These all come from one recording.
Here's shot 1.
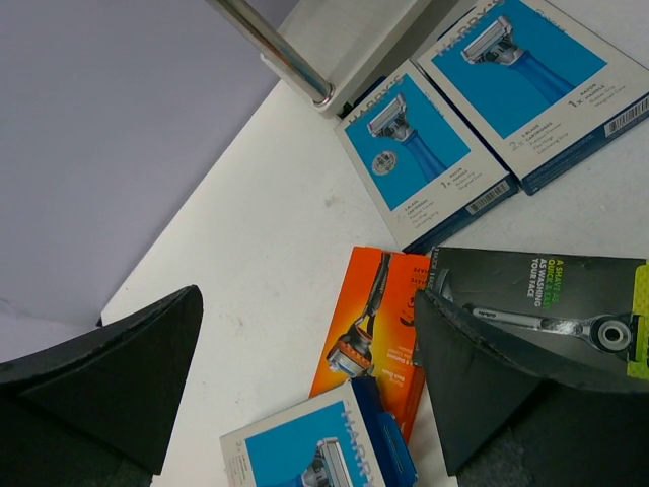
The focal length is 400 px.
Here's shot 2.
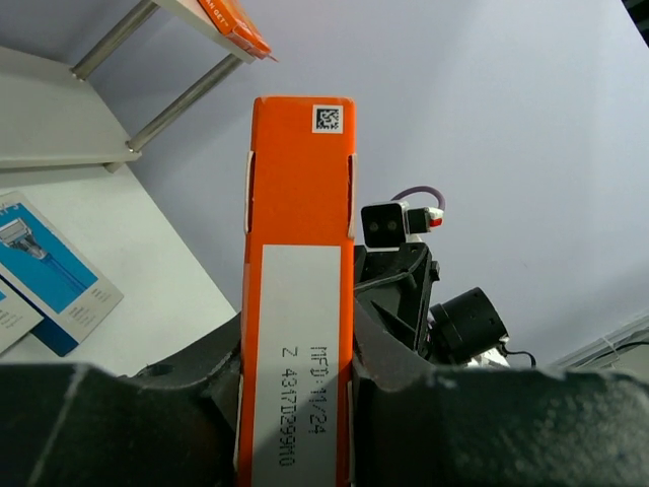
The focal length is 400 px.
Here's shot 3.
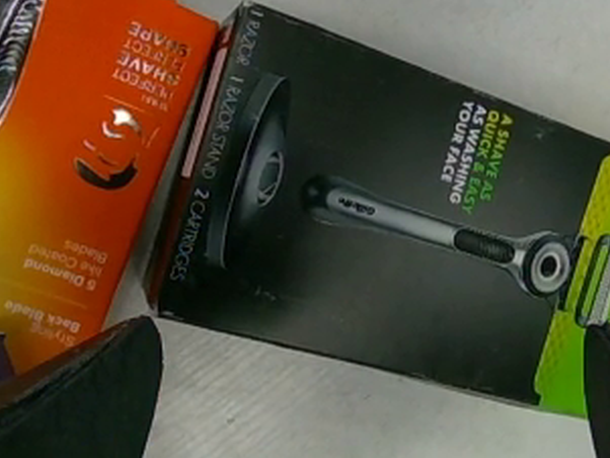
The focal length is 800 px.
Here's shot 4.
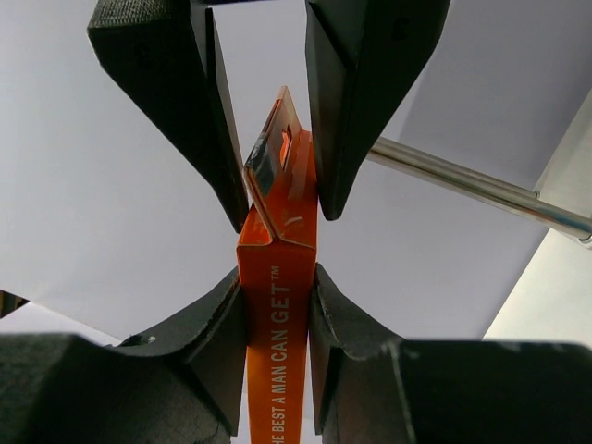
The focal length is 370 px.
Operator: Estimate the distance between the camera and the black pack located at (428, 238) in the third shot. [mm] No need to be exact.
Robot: 255 mm
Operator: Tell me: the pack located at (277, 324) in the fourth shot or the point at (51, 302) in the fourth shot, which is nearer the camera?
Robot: the pack located at (277, 324) in the fourth shot
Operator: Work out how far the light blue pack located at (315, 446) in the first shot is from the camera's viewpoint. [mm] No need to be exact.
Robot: 333 mm
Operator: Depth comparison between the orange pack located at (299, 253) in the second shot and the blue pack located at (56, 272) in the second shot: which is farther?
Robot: the blue pack
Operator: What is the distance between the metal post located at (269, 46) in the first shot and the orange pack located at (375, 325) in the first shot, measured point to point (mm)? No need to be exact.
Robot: 289 mm
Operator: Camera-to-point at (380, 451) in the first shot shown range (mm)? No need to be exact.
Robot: 296 mm
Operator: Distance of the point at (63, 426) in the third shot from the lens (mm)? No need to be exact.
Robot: 110 mm
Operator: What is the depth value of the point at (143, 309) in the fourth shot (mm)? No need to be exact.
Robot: 803 mm
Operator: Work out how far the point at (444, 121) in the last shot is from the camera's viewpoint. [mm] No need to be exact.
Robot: 584 mm
